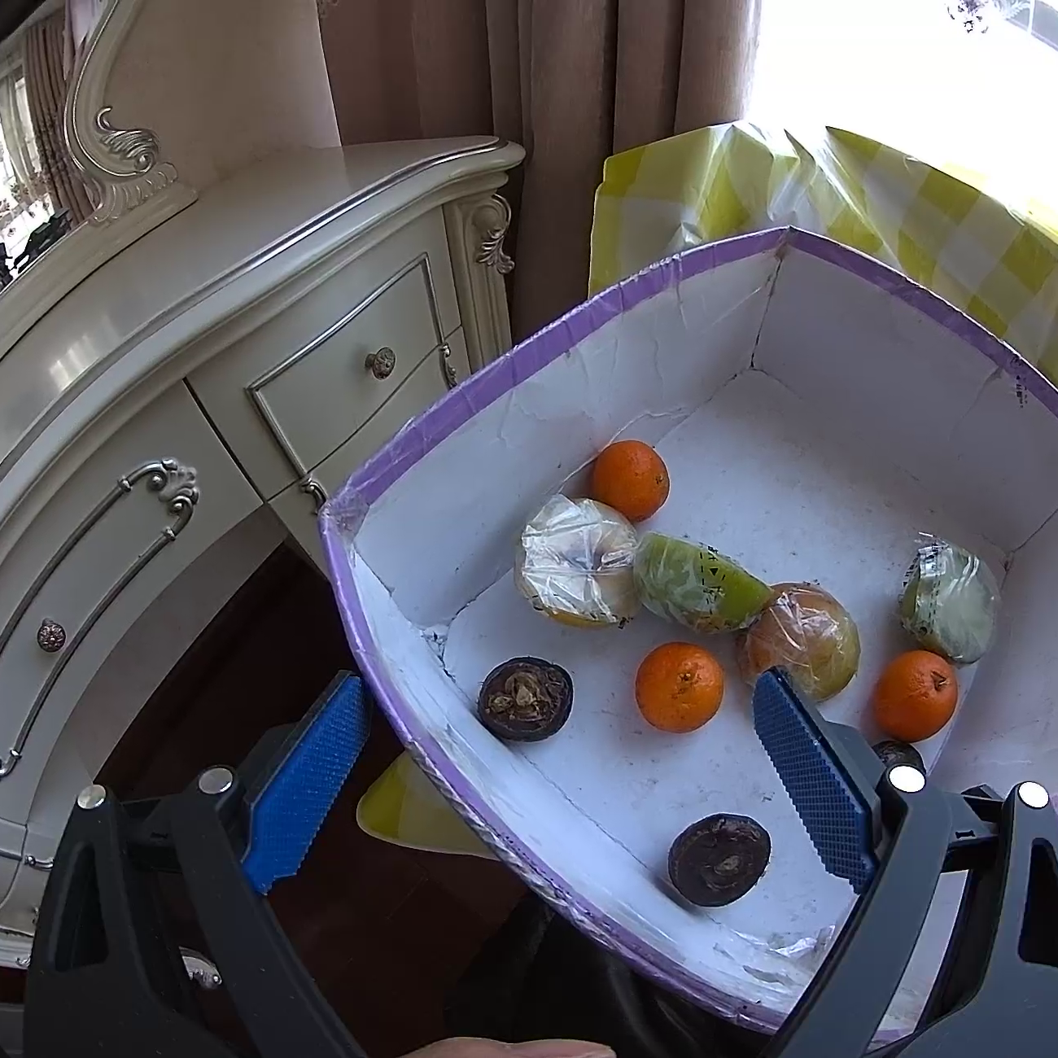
Suppose the yellow-and-white checked cloth at (848, 203) gets flicked horizontally so it leaves the picture as soon as possible. Does it go left or right?
Answer: right
Which way, right or left, should the robot turn its wrist to bring the yellow-and-white checked cloth at (848, 203) to the middle of the picture?
Answer: right
Say someone nudges the dark fruit at (722, 854) straight away from the middle of the picture. Would it slide left or right?
Answer: right
